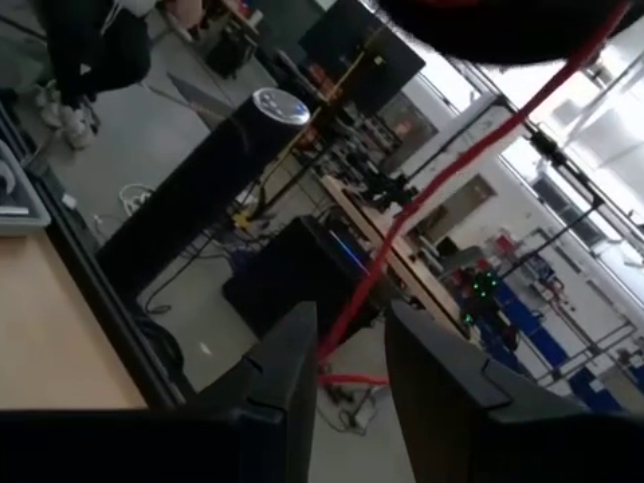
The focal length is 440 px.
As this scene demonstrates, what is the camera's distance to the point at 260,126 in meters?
0.87

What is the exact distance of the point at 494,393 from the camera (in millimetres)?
62

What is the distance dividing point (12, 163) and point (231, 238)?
2.13 metres

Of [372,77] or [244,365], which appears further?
[372,77]

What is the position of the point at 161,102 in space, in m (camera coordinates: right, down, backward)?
(-1.300, -1.124, -3.482)

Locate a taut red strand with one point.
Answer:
(438,181)

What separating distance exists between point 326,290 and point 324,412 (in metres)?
0.64

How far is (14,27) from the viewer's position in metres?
2.40

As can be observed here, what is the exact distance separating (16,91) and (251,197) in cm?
126.5

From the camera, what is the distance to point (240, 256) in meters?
2.46

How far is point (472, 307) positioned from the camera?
2509 mm

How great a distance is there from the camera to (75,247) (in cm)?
43.3

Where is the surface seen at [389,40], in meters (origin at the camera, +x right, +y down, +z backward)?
(0.363, -1.077, -2.348)

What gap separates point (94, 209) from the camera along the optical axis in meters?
1.89

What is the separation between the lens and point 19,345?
1.097 feet

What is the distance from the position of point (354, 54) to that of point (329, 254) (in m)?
1.17

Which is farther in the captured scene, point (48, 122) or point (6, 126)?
point (48, 122)

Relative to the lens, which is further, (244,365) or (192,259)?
(192,259)
